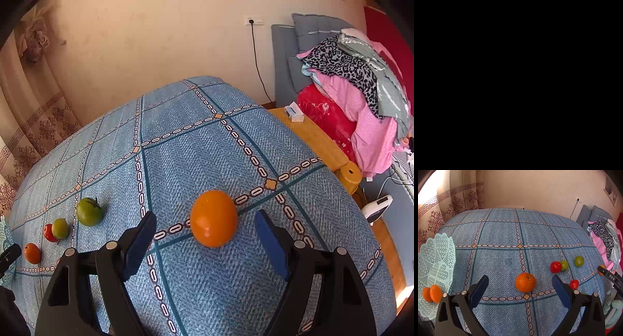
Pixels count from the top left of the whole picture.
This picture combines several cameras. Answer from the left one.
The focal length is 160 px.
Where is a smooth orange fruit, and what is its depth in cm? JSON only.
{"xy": [213, 218], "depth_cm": 10.2}
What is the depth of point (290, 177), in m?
0.139
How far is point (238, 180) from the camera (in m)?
0.151
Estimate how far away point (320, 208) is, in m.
0.112
